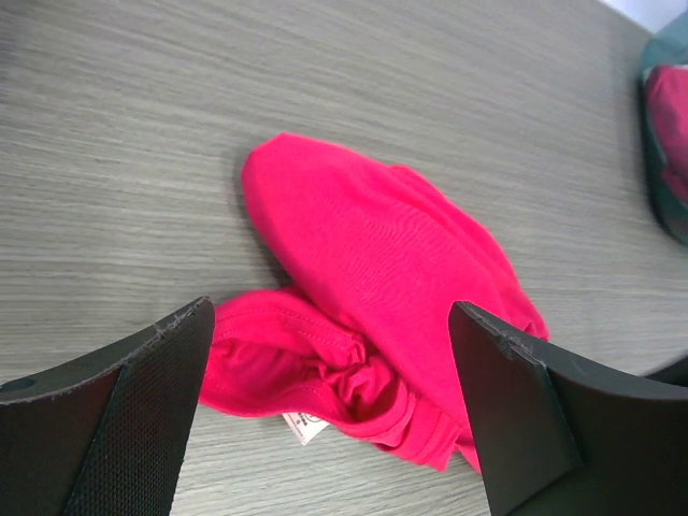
camera-to-crumpled crimson t-shirt @ 377,237 distance ... 9.6 in
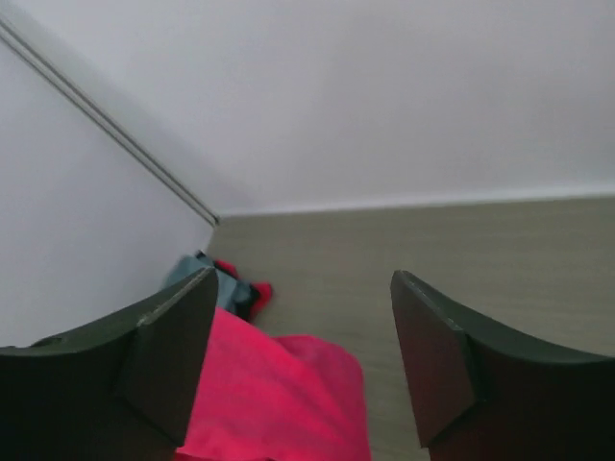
camera-to-surface at 441,226 distance ... 26.4 in
